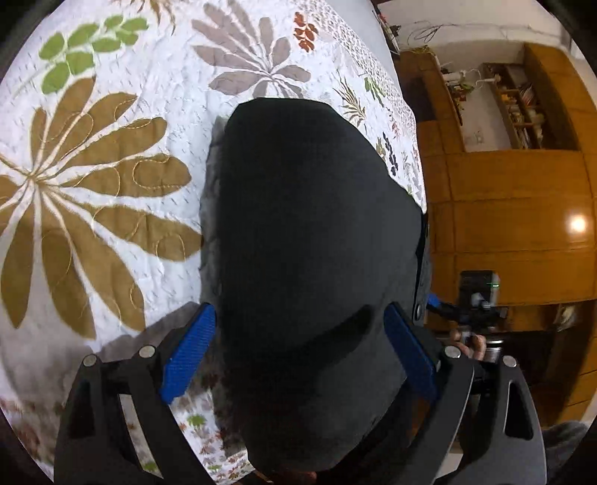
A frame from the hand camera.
depth of the point at (256, 302)
1: 4.2 cm
2: 7.2 cm
3: 12.4 cm
4: 21.3 cm
3
depth of the point at (282, 275)
1: 12.2 cm
2: 6.2 cm
3: 8.7 cm
1
depth of the point at (183, 133)
1: 6.3 cm
2: 11.8 cm
2
depth of the point at (198, 257)
1: 26.8 cm
2: 55.4 cm
3: 13.0 cm
3
depth of the point at (490, 308)
1: 50.5 cm
2: 31.4 cm
2
